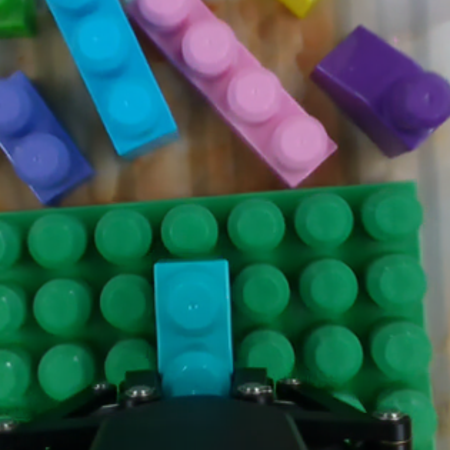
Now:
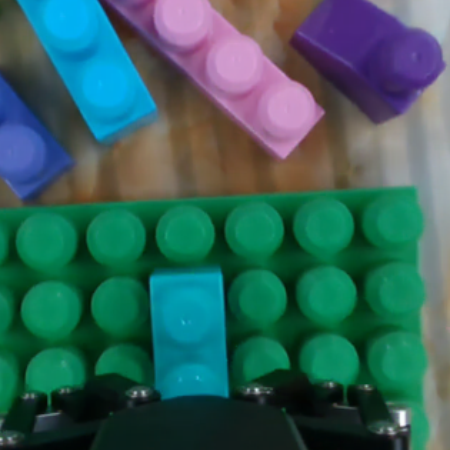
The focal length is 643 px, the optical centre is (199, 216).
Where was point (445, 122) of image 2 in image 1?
out of view
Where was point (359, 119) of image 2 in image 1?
[372, 151]
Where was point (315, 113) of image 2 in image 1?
[327, 147]
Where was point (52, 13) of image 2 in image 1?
[86, 34]
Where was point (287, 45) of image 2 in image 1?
[308, 78]
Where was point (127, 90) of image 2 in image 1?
[151, 109]
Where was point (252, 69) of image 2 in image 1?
[269, 101]
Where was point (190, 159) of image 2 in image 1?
[207, 180]
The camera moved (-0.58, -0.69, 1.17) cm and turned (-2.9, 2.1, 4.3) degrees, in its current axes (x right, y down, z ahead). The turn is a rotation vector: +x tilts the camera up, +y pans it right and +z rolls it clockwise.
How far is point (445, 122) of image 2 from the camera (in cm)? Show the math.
Match in image 1: out of view, so can't triangulate
Depth by eye ≈ 33.5 cm
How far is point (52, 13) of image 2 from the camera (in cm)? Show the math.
Match in image 1: (86, 34)
Lens distortion: small
Corrected for the turn = (86, 34) rotated by (2.9, -2.1, -4.3) degrees = (45, 7)
Parallax in x = 45 − 52 = -7 px, too small to triangulate
Depth by eye ≈ 27.4 cm
